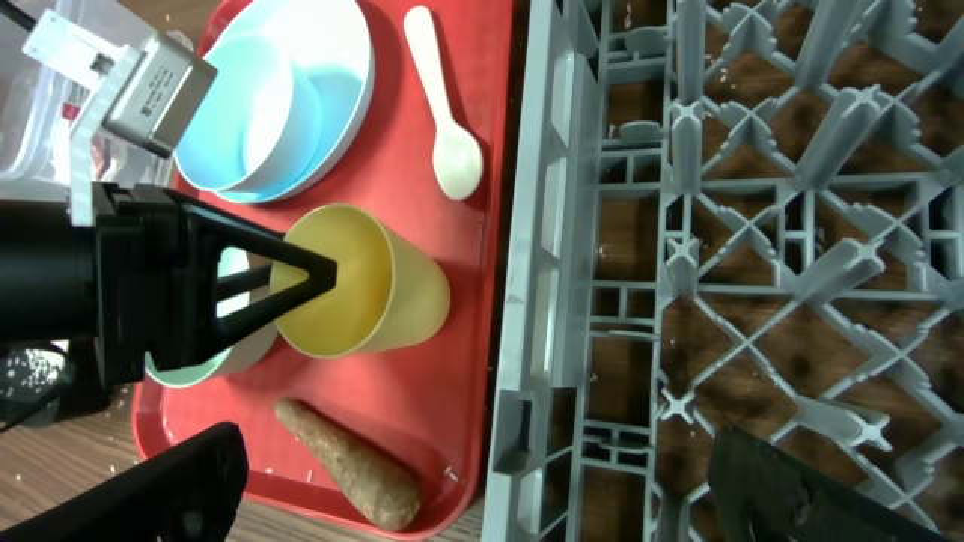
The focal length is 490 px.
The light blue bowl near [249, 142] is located 0.385 meters from the end effector's fingertips.
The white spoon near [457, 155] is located 0.241 meters from the end effector's fingertips.
